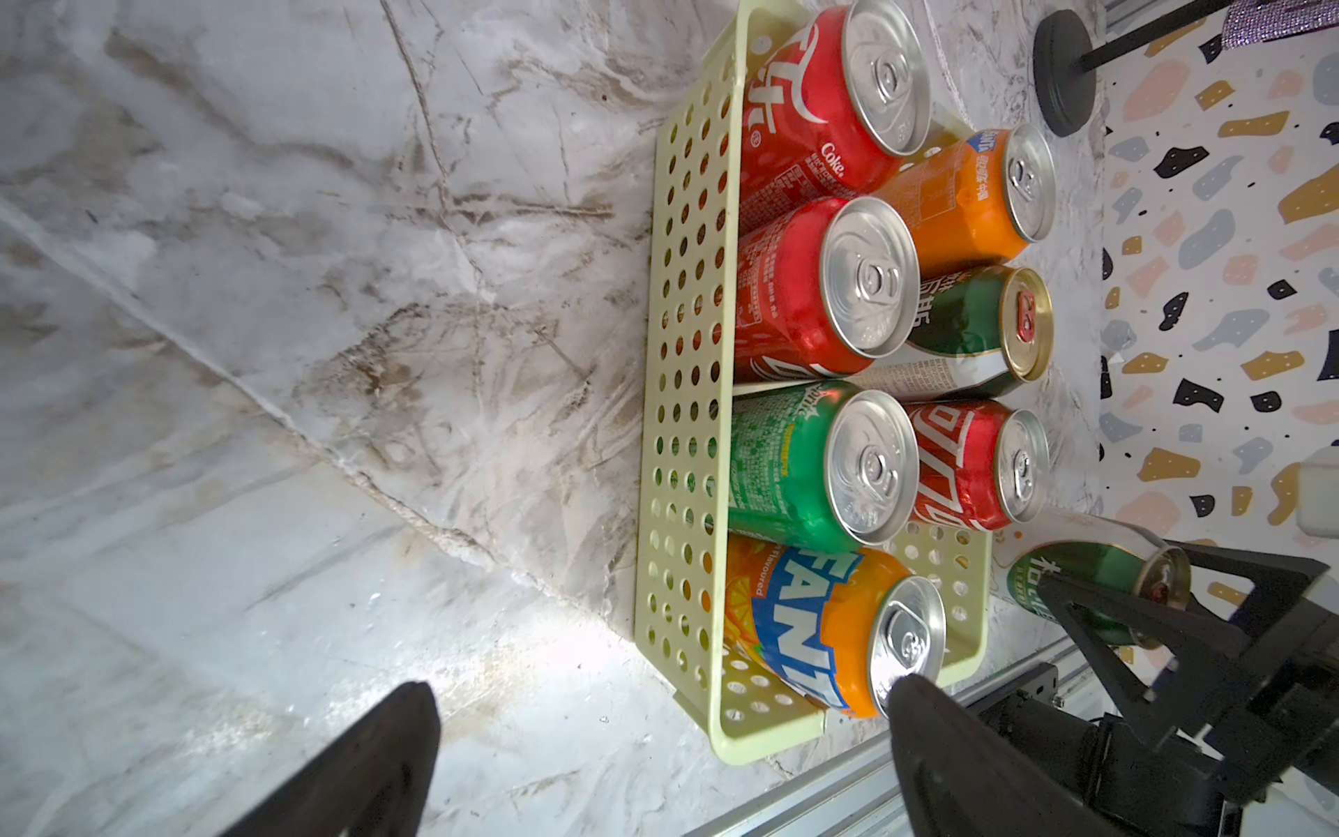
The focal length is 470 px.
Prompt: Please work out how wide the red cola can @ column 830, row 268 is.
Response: 0.071 m, roughly.

